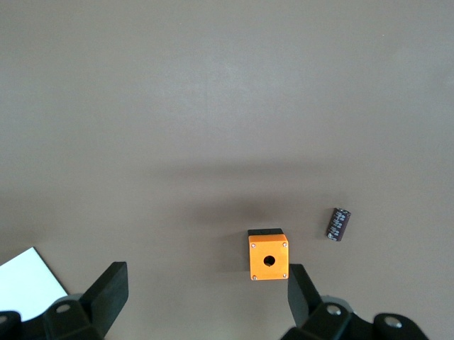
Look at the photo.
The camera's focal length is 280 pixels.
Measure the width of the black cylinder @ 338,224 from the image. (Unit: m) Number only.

0.034

